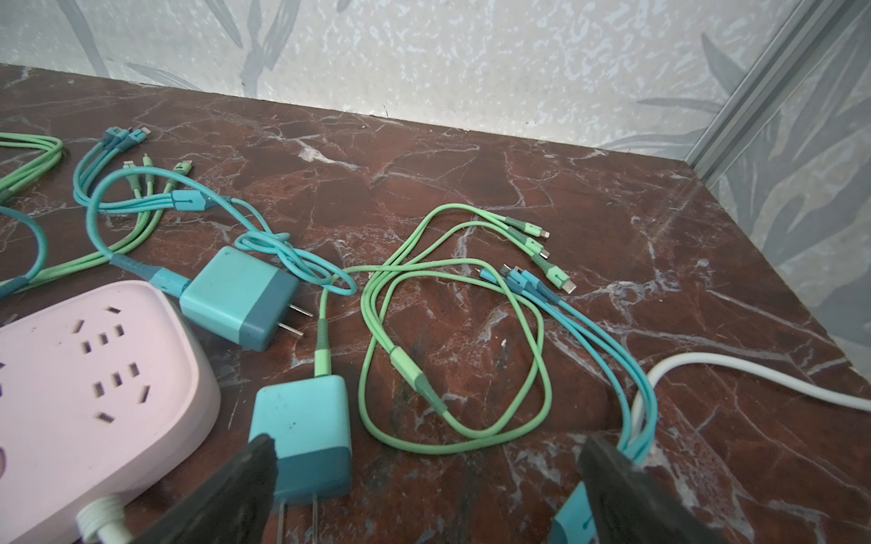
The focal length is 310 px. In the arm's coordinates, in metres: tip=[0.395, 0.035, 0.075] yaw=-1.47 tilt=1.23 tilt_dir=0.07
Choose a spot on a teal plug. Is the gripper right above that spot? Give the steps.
Teal plug: pixel (302, 423)
Spot straight below the gripper: (410, 494)
Gap right in the image ≈ -0.048 m
Gap up in the image ≈ 0.020 m
Image right, in the arm's axes = (cos(yaw), sin(yaw)) = (cos(-1.47), sin(-1.47)) = (0.101, -0.995)
Image up, in the arm's axes = (-sin(yaw), cos(yaw)) = (0.995, 0.101)
Move = gap right × image right + gap up × image up = -0.048 × (0.101, -0.995) + 0.020 × (0.995, 0.101) = (0.015, 0.050) m
Goal = tip + move = (0.395, 0.035) + (0.015, 0.050) = (0.410, 0.085) m
Distance to move = √(0.015² + 0.050²) = 0.052 m
Lined up (within 0.02 m)? 0.052 ≥ 0.02, so no
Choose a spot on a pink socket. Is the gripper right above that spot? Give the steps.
Pink socket: pixel (94, 376)
Spot straight below the gripper: (410, 494)
Gap right in the image ≈ -0.141 m
Gap up in the image ≈ 0.035 m
Image right, in the arm's axes = (cos(yaw), sin(yaw)) = (cos(-1.47), sin(-1.47)) = (0.101, -0.995)
Image up, in the arm's axes = (-sin(yaw), cos(yaw)) = (0.995, 0.101)
Move = gap right × image right + gap up × image up = -0.141 × (0.101, -0.995) + 0.035 × (0.995, 0.101) = (0.021, 0.144) m
Goal = tip + move = (0.395, 0.035) + (0.021, 0.144) = (0.416, 0.179) m
Distance to move = √(0.021² + 0.144²) = 0.146 m
Lined up (within 0.02 m)? 0.146 ≥ 0.02, so no
